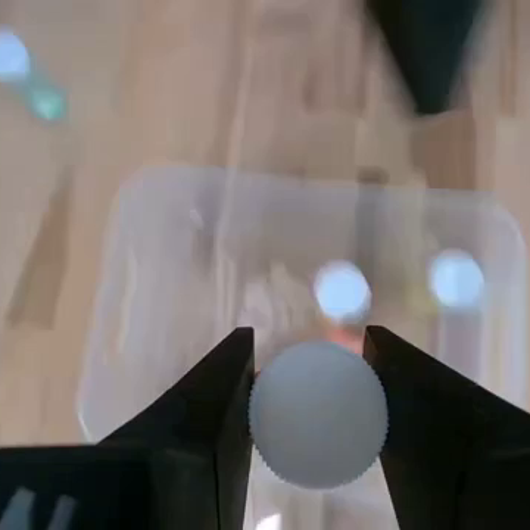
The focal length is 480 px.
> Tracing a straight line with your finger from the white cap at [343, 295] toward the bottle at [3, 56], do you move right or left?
left
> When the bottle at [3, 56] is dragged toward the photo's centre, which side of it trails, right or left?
left
